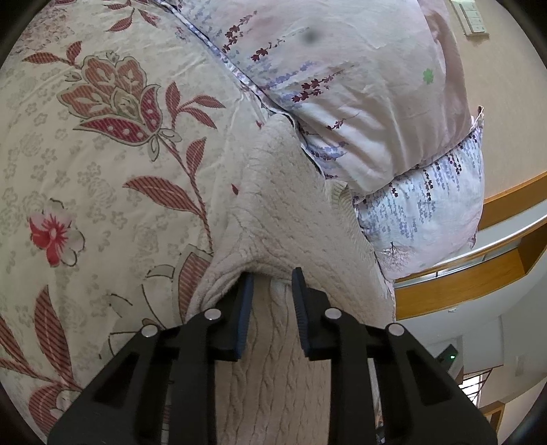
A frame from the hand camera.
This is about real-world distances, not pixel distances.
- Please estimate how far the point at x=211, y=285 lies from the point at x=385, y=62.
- 0.255 m
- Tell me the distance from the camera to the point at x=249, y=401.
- 0.090 m
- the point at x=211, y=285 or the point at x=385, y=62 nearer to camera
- The point at x=211, y=285
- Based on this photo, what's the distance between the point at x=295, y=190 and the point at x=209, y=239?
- 0.094 m
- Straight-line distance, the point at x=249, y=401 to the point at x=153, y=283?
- 0.089 m
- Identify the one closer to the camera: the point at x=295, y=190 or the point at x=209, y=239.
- The point at x=209, y=239
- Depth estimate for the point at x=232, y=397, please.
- 0.083 m
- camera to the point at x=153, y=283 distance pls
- 0.081 m
